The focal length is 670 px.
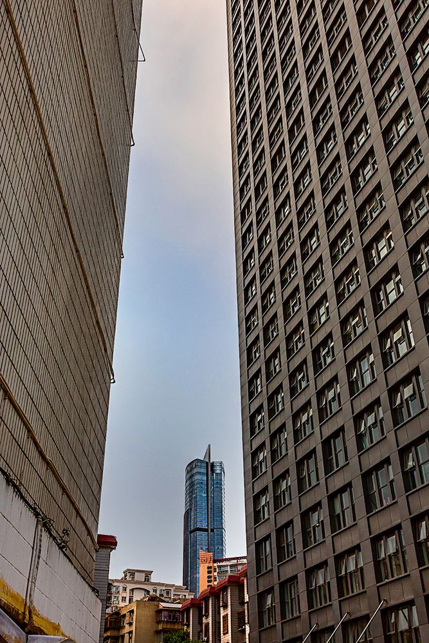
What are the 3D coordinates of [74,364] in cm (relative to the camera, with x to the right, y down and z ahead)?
(-847, 262, 4053)

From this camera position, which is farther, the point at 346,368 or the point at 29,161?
the point at 346,368

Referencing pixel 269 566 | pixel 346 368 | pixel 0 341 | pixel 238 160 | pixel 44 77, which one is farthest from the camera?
pixel 238 160

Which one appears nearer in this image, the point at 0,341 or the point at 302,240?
the point at 0,341

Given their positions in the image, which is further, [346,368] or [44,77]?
[346,368]

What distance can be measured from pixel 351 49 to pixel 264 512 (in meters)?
36.0

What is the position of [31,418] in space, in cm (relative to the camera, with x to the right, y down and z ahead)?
(-820, 433, 3005)

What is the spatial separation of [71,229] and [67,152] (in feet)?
14.7

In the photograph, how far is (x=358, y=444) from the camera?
39.3 metres

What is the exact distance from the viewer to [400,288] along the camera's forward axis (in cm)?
3806

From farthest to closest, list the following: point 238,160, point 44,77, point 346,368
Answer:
point 238,160 → point 346,368 → point 44,77

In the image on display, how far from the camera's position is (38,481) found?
31.2m

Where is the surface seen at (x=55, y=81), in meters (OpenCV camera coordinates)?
(-8.67, -13.12, 36.66)

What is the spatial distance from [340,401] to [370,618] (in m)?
13.0

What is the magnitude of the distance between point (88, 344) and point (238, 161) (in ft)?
115

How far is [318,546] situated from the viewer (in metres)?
42.3

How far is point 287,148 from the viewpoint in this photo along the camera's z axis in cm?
5897

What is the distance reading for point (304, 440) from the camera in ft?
154

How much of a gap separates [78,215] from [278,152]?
26.0 m

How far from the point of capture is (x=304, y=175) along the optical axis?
5538cm

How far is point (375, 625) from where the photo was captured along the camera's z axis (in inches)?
1341

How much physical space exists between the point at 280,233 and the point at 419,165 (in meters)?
20.8

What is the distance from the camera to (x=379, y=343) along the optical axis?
38.7 metres
